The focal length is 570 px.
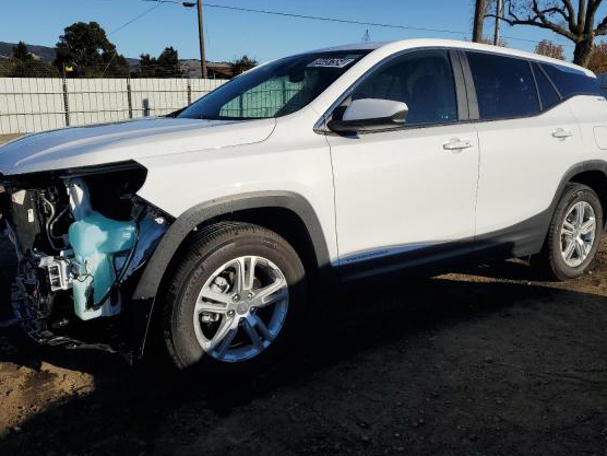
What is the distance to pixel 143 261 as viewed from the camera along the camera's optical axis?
276cm

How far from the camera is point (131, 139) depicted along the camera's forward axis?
111 inches

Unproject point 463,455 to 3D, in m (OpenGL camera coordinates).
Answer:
(0.70, -1.00, -2.53)

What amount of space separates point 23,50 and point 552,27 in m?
36.2

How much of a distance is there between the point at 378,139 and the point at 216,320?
141cm

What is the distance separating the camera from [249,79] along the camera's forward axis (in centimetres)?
424

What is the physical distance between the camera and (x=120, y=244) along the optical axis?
2.73 m

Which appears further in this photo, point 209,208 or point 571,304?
point 571,304

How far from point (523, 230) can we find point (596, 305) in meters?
0.80

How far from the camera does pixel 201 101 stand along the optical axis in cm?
439

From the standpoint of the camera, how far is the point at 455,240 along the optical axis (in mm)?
3855

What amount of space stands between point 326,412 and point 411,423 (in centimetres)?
41

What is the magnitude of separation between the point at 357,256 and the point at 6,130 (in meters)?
22.9

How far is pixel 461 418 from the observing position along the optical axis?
282 centimetres

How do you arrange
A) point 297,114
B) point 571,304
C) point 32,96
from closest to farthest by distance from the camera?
point 297,114 < point 571,304 < point 32,96

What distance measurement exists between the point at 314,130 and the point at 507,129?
1602 mm

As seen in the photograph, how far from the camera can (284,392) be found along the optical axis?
3.06m

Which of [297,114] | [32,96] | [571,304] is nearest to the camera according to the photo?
[297,114]

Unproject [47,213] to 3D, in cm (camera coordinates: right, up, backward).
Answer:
(-128, 7, -283)

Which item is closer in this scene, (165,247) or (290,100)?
(165,247)

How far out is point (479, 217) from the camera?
3.95m

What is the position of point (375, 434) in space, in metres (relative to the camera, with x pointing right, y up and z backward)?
(0.33, -0.96, -2.69)

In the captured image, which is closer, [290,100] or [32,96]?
[290,100]
